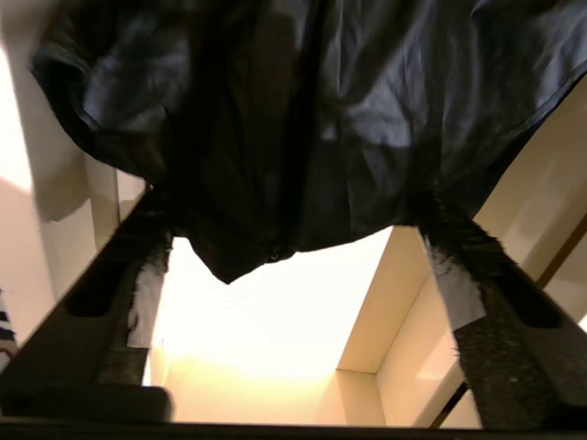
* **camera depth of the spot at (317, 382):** 0.325 m
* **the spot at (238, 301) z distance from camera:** 0.287 m
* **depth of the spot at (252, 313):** 0.296 m
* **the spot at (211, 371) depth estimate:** 0.311 m
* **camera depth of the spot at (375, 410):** 0.315 m
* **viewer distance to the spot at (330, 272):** 0.273 m
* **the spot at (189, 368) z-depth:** 0.308 m
